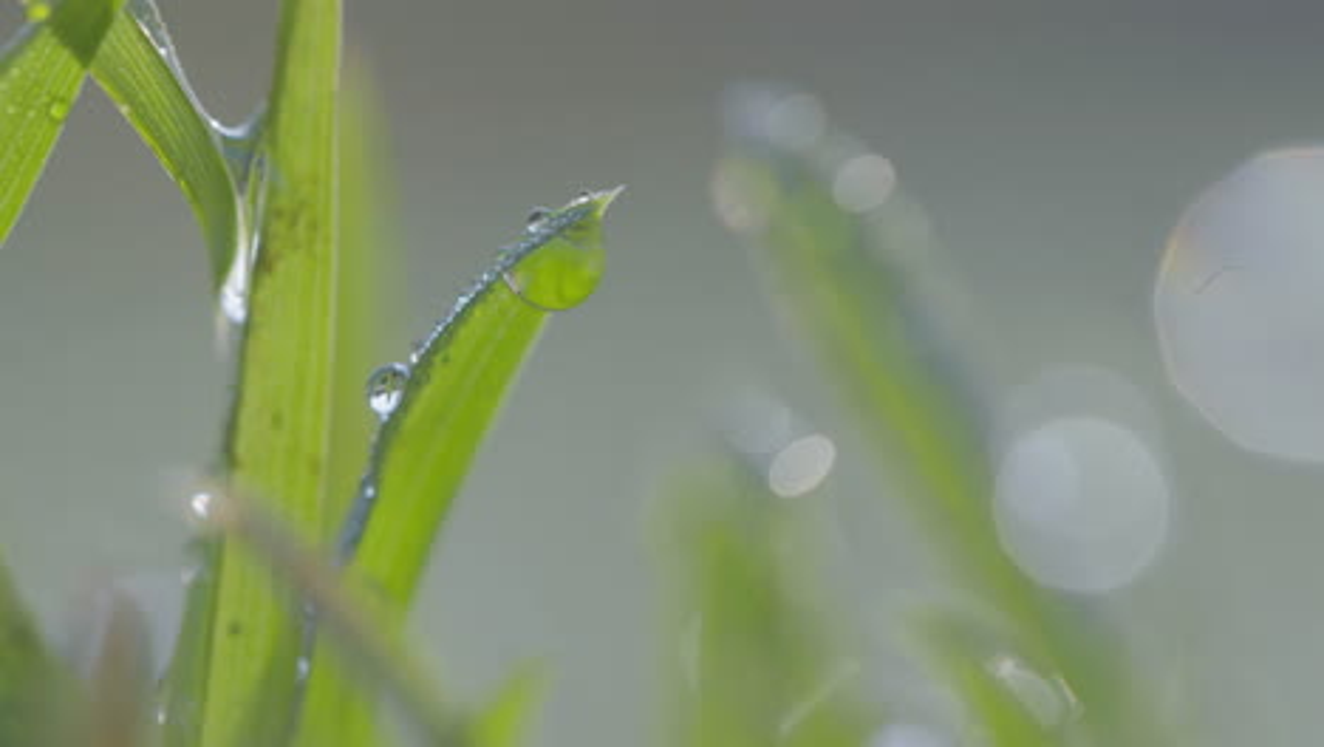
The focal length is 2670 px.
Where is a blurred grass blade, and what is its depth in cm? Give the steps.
Pixel: (872, 335)
Edges: (742, 97), (1025, 618)
Span in pixels = √((1025 - 742)² + (618 - 97)²) = 593 px
Physical span ≈ 3.3 cm
Distance = focal length × physical span / span in pixels = 2670 × 3.3 / 593 = 14.9 cm
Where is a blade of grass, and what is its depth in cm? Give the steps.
Pixel: (462, 394)
Edges: (360, 575), (587, 196)
Span in pixels = √((587 - 360)² + (575 - 196)²) = 442 px
Physical span ≈ 2.1 cm
Distance = focal length × physical span / span in pixels = 2670 × 2.1 / 442 = 12.7 cm
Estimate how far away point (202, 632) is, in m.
0.122
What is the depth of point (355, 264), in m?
0.167
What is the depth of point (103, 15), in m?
0.124
